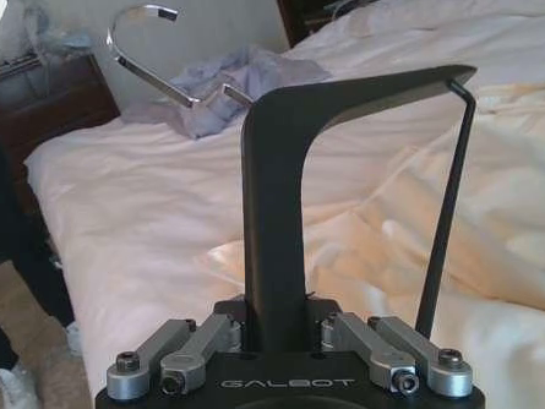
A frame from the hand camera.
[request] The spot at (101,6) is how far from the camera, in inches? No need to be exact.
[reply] 124 inches
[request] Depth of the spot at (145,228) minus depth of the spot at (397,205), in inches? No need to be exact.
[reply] 6 inches
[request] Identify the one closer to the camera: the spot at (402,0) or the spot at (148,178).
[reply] The spot at (148,178)
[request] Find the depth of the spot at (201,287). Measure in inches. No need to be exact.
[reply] 19 inches
